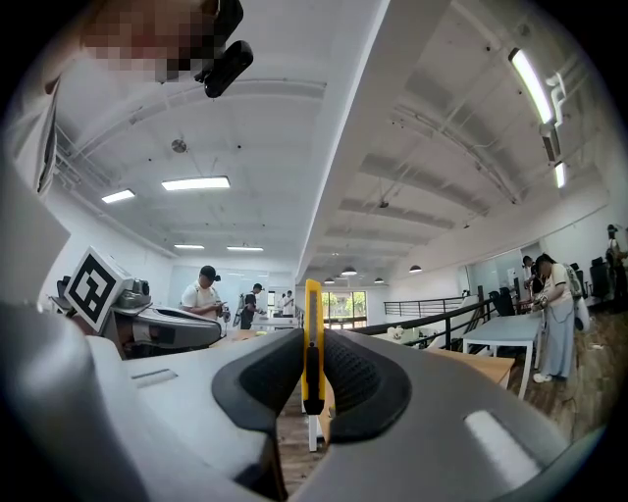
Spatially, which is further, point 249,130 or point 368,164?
point 368,164

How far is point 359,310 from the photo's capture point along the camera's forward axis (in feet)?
24.531

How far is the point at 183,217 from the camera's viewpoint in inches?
152.84

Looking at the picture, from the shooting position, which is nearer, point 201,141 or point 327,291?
point 201,141

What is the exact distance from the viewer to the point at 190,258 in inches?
201.73

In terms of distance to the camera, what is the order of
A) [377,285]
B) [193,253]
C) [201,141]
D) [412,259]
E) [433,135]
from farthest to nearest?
1. [377,285]
2. [412,259]
3. [193,253]
4. [201,141]
5. [433,135]

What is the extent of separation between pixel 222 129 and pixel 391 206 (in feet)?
14.013

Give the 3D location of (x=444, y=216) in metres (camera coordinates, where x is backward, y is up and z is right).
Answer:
(-4.046, 1.273, 4.504)

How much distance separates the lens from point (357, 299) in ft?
25.032

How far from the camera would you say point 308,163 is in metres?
2.547

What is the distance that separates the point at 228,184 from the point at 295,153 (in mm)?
1290

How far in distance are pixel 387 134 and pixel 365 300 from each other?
7.534m

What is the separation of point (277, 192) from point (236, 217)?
1.790 m

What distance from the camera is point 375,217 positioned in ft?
14.266

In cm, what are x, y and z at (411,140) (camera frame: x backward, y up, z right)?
(-185.0, 187.4, 162.5)

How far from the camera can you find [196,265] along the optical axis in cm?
512.8

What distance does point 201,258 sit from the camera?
5218mm

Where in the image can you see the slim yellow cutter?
(314, 343)
